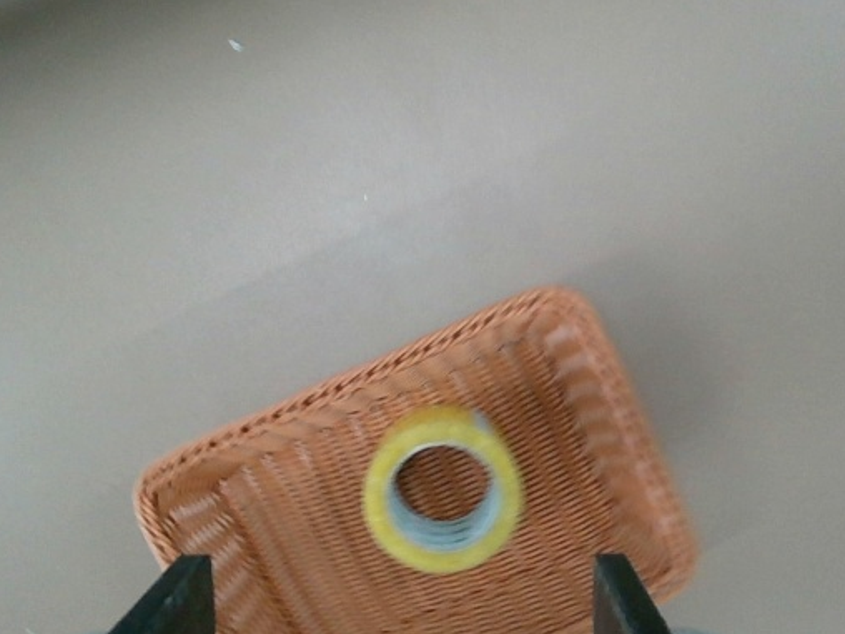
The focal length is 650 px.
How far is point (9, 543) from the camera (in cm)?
50.0
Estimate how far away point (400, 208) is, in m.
0.486
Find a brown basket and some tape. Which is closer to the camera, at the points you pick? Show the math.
Brown basket: pixel (331, 629), depth ~ 51.2 cm
Tape: pixel (431, 546), depth ~ 46.0 cm
Compare the depths: 46.0 < 51.2
Closer: tape
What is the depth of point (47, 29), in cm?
46.8
